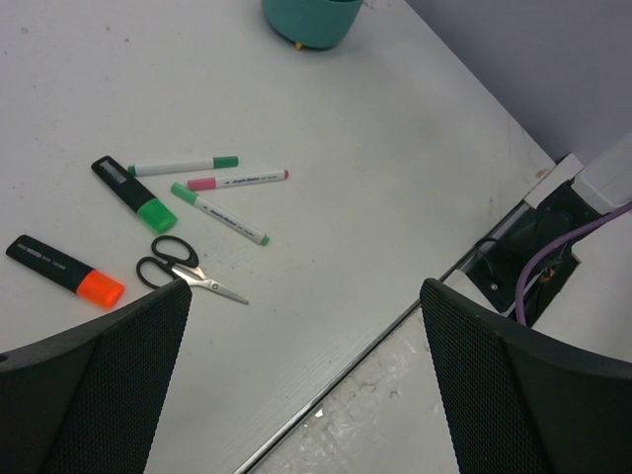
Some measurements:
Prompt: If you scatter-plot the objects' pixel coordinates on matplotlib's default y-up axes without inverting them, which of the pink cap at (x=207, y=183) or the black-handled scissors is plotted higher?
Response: The black-handled scissors.

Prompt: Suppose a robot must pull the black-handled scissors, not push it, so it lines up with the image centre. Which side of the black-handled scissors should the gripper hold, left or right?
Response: Right.

